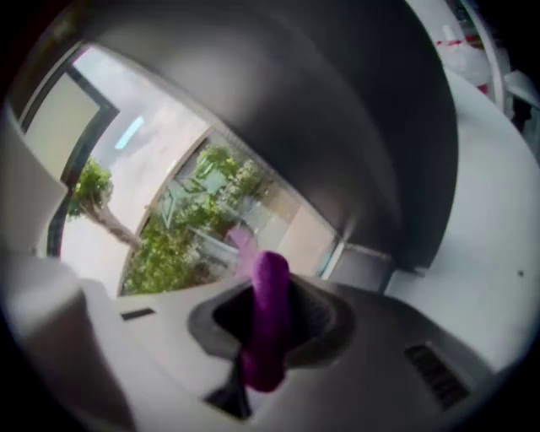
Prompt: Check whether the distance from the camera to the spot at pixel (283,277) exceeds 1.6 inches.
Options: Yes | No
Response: Yes

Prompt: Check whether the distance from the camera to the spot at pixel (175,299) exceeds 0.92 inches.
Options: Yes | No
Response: Yes

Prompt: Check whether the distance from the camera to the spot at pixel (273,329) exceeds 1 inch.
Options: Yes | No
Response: Yes

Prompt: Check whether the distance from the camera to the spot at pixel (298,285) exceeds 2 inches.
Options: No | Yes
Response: Yes

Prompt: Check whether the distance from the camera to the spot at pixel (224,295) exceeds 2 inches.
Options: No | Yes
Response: Yes

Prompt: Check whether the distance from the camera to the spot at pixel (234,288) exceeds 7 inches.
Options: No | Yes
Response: No

